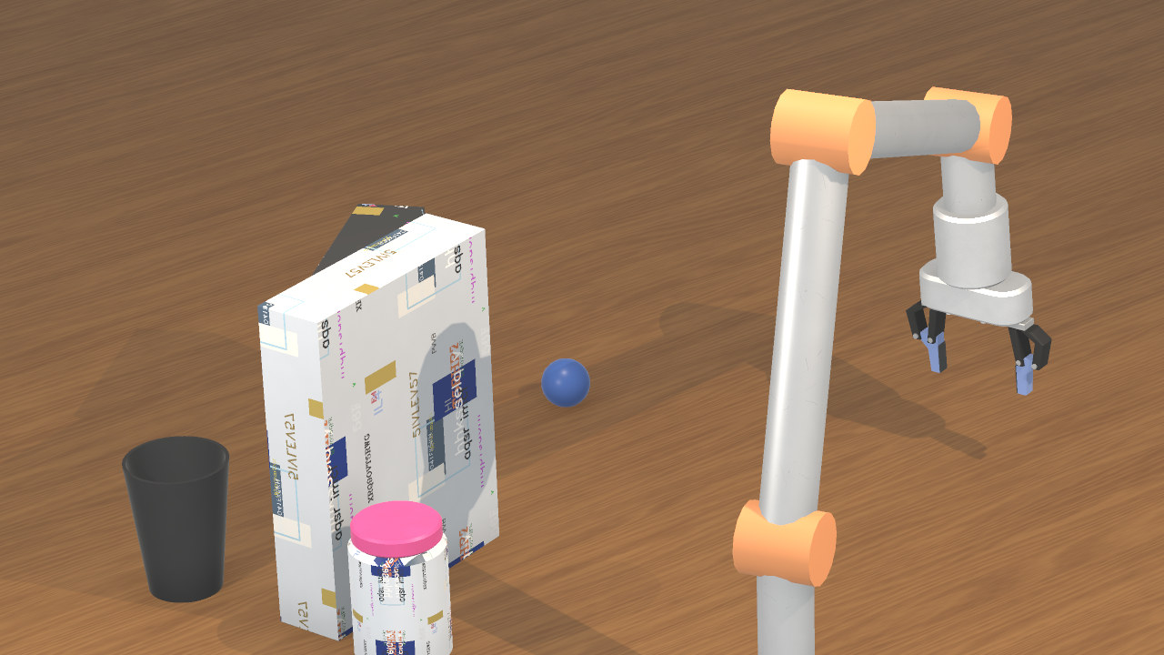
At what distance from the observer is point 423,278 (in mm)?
3168

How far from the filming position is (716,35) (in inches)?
172.14

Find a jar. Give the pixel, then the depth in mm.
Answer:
[399,580], 3091 mm

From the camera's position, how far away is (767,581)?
2.99 metres

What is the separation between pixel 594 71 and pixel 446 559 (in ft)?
4.13

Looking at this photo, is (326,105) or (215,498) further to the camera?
(326,105)

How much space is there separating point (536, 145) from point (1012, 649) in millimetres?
1128

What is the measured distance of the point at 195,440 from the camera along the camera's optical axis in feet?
10.71

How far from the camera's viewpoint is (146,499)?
126.24 inches

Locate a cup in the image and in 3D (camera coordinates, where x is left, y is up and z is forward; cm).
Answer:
(180, 514), at (31.8, -14.8, 320.7)

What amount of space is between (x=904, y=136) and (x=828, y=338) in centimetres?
19.1

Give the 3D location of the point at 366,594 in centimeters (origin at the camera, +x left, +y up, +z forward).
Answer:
(16.5, -20.4, 310.5)

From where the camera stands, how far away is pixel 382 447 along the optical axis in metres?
3.17

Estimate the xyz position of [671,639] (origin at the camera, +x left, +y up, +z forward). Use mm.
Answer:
(-70, -244, 3169)

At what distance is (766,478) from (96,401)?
840 millimetres

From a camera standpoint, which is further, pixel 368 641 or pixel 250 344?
pixel 250 344

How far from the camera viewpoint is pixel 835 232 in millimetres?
2938

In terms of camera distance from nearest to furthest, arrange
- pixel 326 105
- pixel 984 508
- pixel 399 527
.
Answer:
pixel 399 527 < pixel 984 508 < pixel 326 105

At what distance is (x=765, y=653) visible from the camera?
3.02 m
